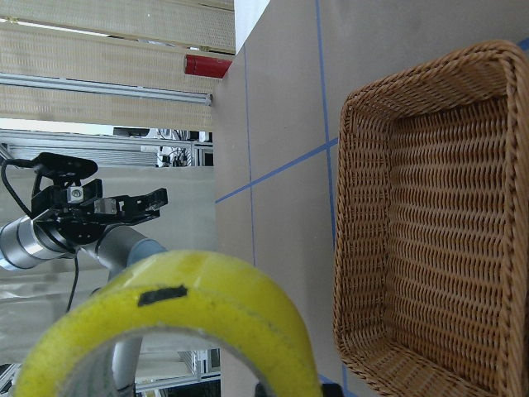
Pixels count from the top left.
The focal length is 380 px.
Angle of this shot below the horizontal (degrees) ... 21°
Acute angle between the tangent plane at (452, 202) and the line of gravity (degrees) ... 87°
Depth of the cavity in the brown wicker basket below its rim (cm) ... 6 cm
